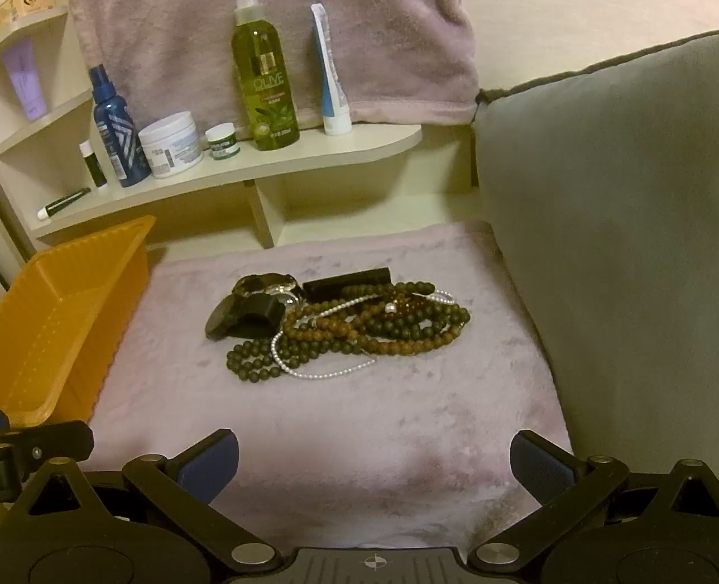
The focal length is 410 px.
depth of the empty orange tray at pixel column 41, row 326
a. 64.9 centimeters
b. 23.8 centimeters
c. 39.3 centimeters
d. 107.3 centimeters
c.
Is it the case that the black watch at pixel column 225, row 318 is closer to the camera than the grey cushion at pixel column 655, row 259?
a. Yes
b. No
b.
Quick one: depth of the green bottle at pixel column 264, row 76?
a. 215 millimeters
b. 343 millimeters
b.
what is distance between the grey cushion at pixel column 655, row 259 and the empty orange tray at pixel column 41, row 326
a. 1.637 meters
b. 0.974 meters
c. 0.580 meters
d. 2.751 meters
c.
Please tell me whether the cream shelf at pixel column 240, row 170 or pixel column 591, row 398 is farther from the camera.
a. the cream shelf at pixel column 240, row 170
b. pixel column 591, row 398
a.
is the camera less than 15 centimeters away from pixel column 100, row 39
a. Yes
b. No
b.
